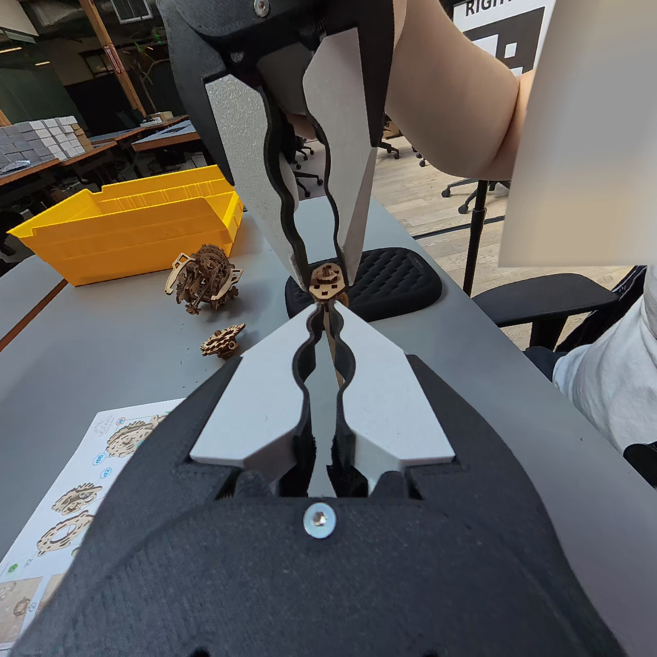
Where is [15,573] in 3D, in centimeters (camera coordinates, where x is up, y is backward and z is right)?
(-15.2, -17.0, -19.4)

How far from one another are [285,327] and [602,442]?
0.752 feet

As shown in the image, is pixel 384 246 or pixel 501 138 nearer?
pixel 501 138

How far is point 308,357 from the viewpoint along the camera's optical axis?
10.4cm

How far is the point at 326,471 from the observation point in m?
0.197

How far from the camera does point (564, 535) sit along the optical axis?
0.507 feet

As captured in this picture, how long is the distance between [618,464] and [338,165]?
9.70 inches

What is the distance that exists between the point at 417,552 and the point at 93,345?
1.390 feet

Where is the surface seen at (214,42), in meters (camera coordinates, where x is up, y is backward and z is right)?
(0.119, -0.115, -0.048)

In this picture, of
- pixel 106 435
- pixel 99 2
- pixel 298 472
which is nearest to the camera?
pixel 298 472

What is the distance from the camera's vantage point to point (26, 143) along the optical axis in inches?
84.90

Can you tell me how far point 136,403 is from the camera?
26.3 centimetres

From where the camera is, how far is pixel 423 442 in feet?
0.222

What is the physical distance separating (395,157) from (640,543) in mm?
4161

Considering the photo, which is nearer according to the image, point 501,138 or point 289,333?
point 289,333

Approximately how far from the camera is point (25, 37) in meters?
4.688

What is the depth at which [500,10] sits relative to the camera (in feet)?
1.712

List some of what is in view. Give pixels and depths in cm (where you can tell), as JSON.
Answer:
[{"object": "thin stick", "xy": [333, 350]}, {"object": "grey table", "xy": [106, 355], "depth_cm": 32.1}]
